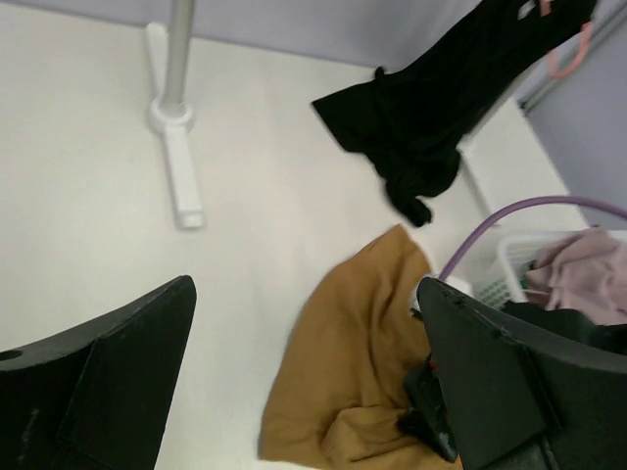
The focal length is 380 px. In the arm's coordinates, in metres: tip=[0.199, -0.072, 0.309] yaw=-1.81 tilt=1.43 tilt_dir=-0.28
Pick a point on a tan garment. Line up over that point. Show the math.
Tan garment: at (338, 400)
Where the gripper would land: (215, 402)
Offset right in the picture ≈ 0.133 m
Offset up in the picture ≈ 0.009 m
Picture right, in the arm's axes = (cos(yaw), sin(yaw)) = (cos(-1.81), sin(-1.81)) = (-0.237, -0.972)
Picture up, in the arm's axes = (-sin(yaw), cos(yaw)) = (0.972, -0.237)
Move = offset right × picture right + offset up × picture up = 0.133 × (-0.237, -0.972) + 0.009 × (0.972, -0.237) = (-0.023, -0.131) m
Goal = tip + move = (0.199, -0.072) + (-0.023, -0.131) = (0.176, -0.203) m
Distance to move = √((-0.023)² + (-0.131)²) = 0.133 m
Already lined up (within 0.02 m)? 0.133 ≥ 0.02, so no
